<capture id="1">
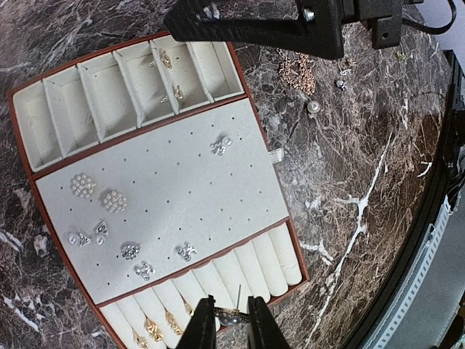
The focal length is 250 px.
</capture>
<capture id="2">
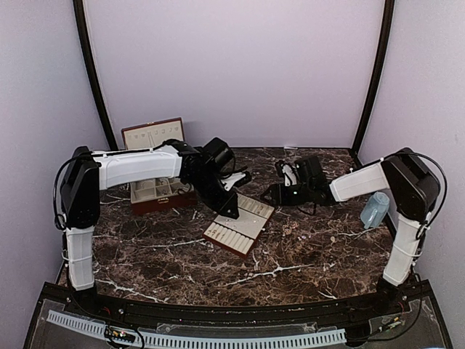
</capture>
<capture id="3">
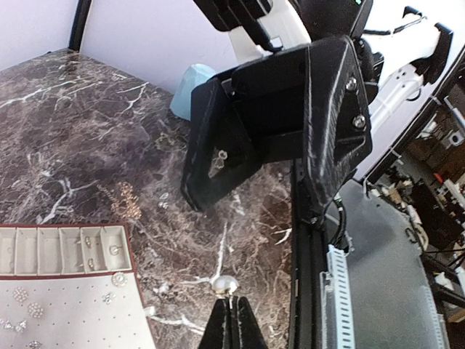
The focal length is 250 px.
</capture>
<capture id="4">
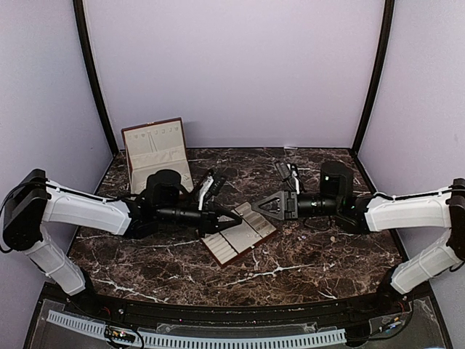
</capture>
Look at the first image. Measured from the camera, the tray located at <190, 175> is 0.151m away.
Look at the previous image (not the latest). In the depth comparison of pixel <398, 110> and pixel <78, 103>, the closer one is pixel <78, 103>.
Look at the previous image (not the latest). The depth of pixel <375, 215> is 0.609m.
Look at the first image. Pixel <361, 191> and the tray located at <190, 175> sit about 0.181m from each other.
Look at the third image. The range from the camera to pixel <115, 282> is 0.209m.
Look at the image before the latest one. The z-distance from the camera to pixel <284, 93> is 0.141m.
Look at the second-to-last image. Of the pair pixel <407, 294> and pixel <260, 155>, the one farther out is pixel <407, 294>.
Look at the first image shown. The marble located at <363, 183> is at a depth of 0.233m.
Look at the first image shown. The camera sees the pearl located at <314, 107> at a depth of 0.200m.
